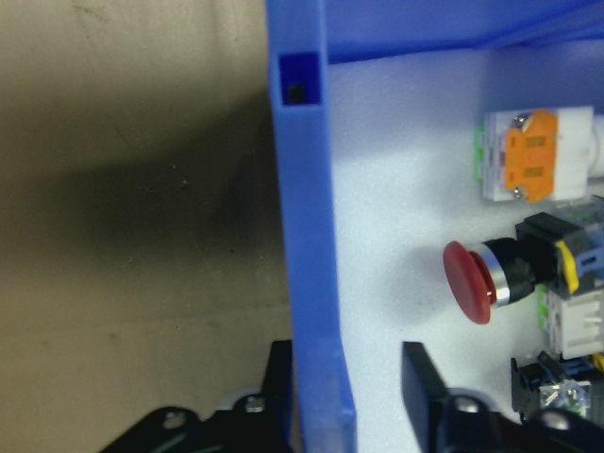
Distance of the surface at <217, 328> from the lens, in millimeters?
Roughly 250 mm.
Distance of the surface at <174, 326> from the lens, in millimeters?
Roughly 248 mm.
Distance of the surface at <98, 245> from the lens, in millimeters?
Roughly 236 mm.
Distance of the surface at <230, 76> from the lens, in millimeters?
Roughly 218 mm.
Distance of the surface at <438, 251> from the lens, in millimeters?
Roughly 231 mm.
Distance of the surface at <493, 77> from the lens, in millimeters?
Roughly 212 mm.
